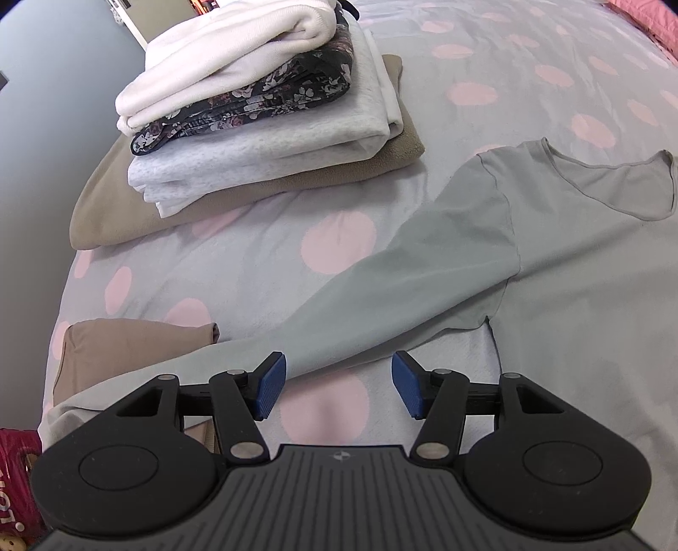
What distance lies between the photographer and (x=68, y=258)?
0.958m

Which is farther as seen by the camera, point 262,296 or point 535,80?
point 535,80

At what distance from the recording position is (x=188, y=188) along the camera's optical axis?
28.2cm

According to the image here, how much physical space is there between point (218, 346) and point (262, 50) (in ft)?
0.765

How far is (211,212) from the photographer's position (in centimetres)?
34.2

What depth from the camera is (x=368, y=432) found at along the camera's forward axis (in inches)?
8.64

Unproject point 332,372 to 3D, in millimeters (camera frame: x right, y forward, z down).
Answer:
(-7, 246, 71)

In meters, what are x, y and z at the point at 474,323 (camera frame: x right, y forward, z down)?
(0.105, 0.229, 0.032)

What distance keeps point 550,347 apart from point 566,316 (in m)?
0.031

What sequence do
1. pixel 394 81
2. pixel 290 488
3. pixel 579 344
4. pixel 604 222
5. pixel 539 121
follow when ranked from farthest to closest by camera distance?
pixel 394 81
pixel 539 121
pixel 604 222
pixel 579 344
pixel 290 488

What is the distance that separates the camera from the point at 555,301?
8.44 inches

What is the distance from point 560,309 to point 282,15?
0.306 m

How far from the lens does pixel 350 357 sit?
9.71 inches

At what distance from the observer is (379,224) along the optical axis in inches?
11.39

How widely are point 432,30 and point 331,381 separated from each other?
63.7 centimetres

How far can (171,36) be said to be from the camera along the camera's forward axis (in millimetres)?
244

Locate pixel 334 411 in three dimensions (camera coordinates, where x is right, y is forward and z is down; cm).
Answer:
(-0.4, 23.3, 10.0)

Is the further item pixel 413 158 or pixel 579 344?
pixel 413 158

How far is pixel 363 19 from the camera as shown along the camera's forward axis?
1.761ft

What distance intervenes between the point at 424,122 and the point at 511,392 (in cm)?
34.1

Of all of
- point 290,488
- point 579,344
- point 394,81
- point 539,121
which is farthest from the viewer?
point 394,81

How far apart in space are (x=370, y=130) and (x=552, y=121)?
0.268 meters

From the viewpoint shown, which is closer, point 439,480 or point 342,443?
point 439,480
